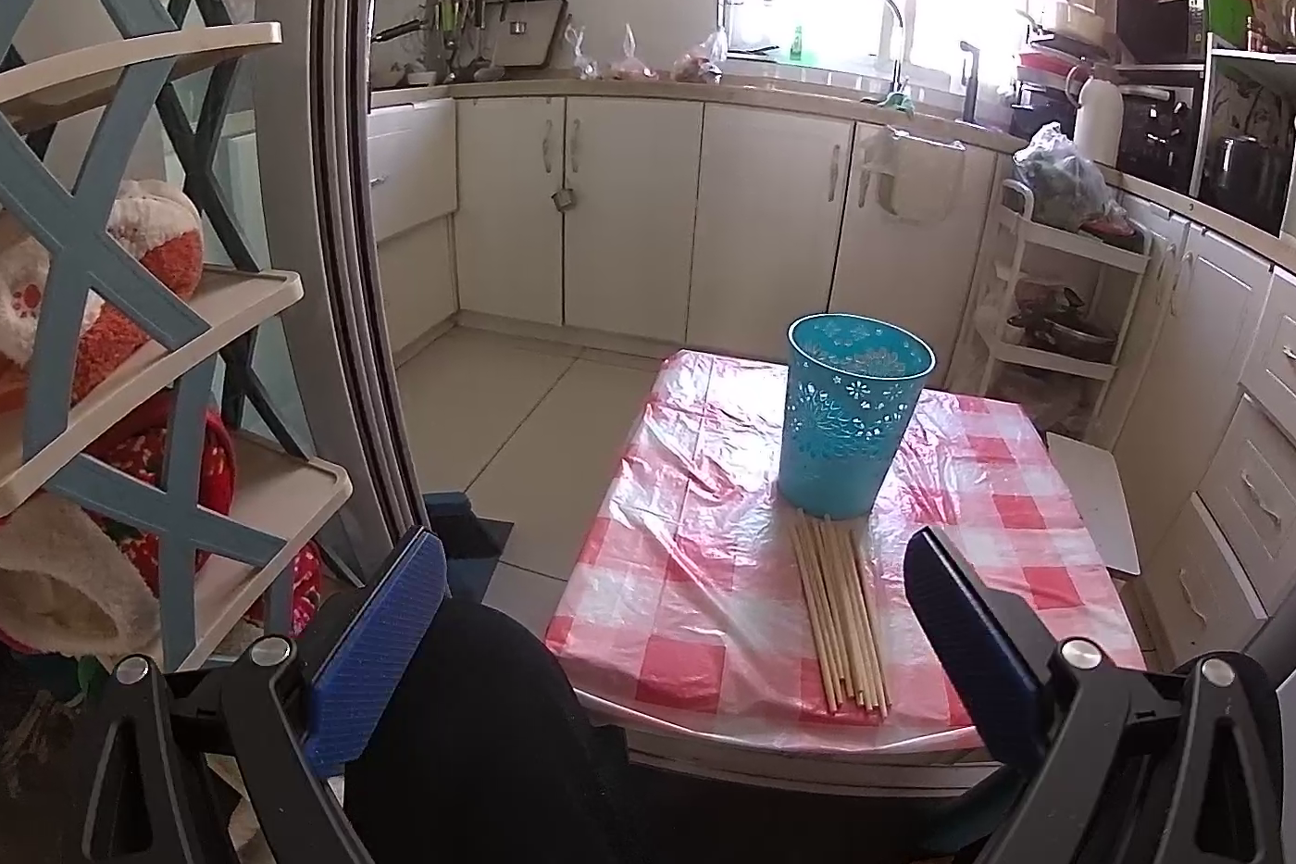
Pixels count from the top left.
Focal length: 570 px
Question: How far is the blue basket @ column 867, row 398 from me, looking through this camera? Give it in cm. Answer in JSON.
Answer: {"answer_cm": 43.3}

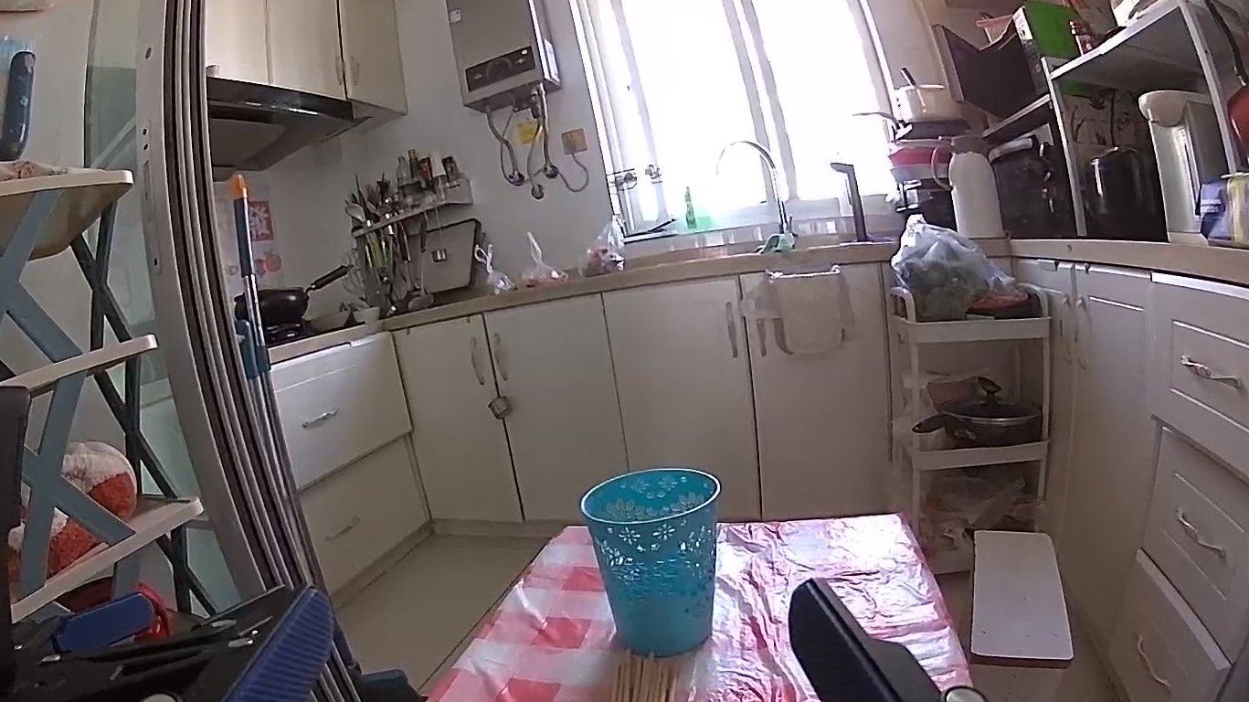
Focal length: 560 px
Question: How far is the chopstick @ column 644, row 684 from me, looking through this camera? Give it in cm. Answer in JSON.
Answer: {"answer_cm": 48.5}

